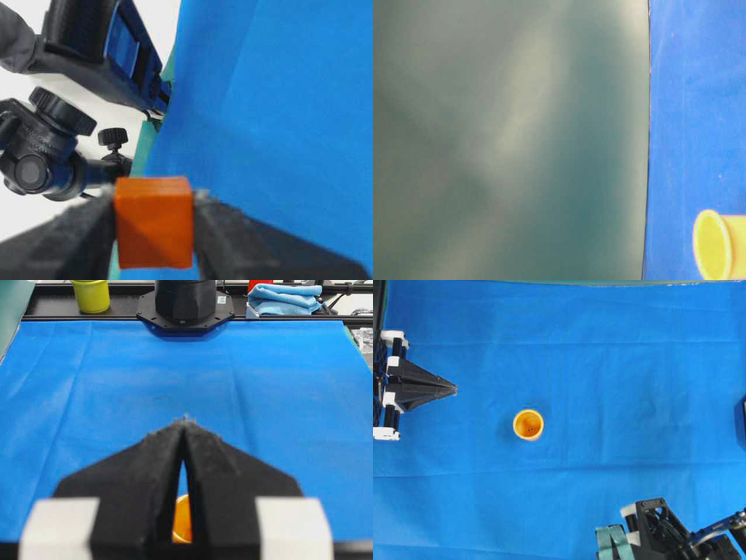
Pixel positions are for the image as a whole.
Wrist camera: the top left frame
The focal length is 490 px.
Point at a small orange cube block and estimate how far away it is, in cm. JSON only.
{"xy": [154, 221], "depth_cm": 14.9}
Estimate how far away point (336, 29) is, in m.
0.40
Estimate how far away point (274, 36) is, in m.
0.41
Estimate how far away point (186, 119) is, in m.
0.41
